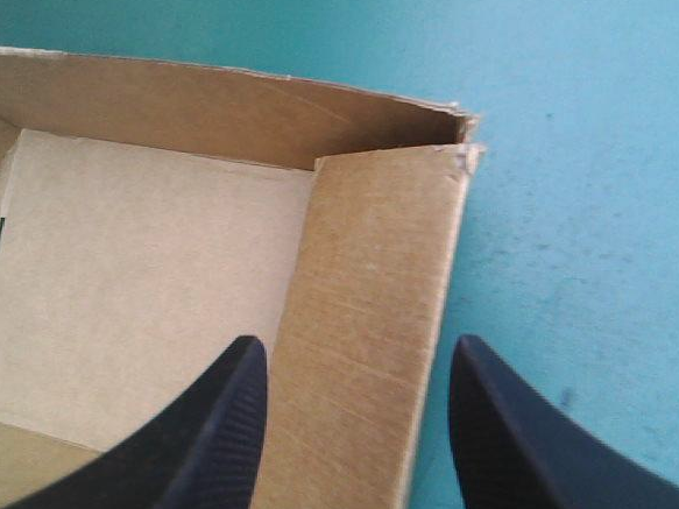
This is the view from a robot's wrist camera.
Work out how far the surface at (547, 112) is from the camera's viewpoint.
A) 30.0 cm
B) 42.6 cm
A

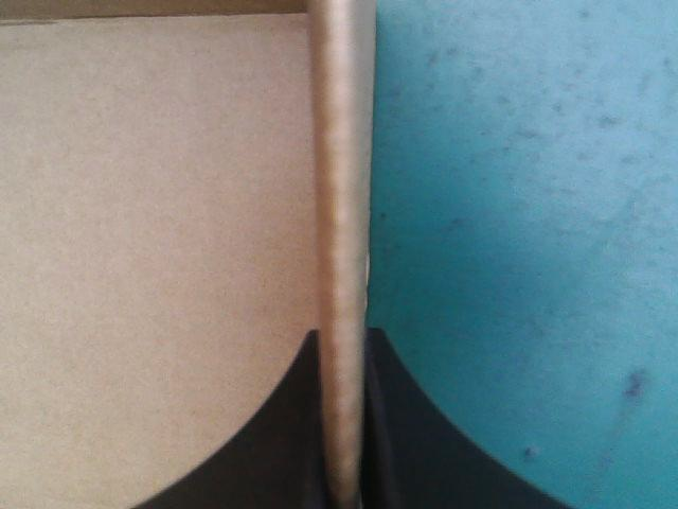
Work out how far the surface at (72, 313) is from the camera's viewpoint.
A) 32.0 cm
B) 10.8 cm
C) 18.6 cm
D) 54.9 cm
C

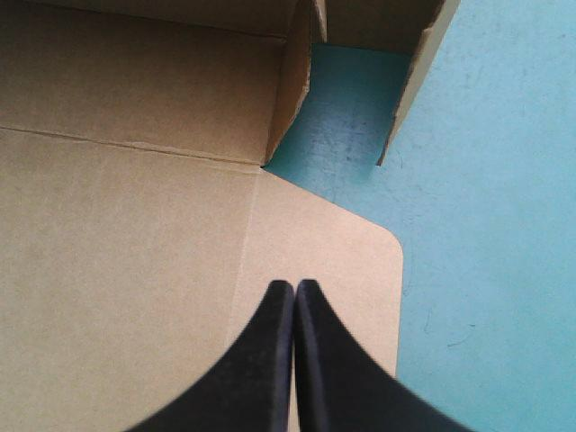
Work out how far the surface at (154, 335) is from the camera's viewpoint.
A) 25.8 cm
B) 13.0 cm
A

